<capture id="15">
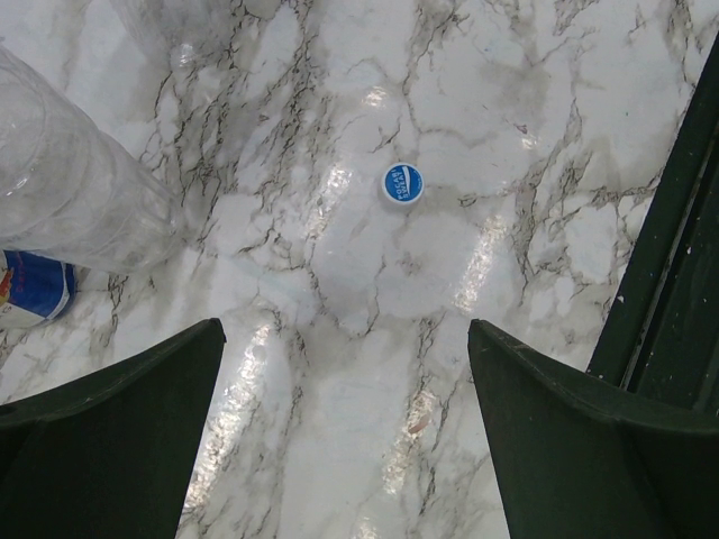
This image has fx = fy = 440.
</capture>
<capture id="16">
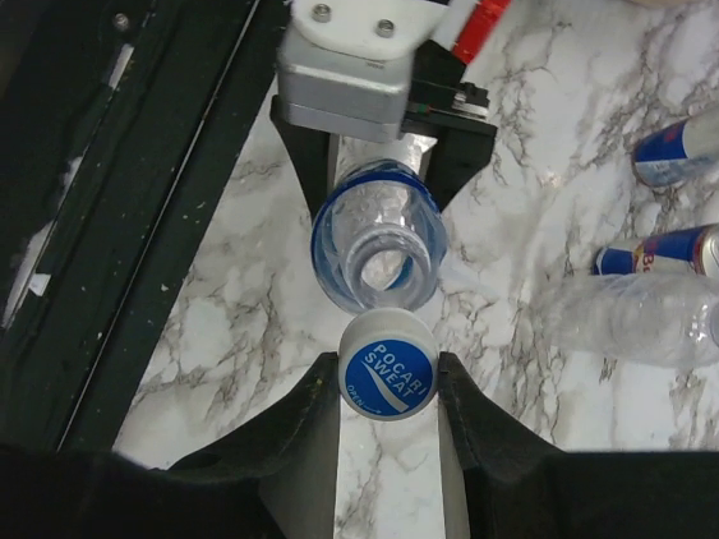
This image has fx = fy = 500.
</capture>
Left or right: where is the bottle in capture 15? Left.
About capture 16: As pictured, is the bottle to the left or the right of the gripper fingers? Right.
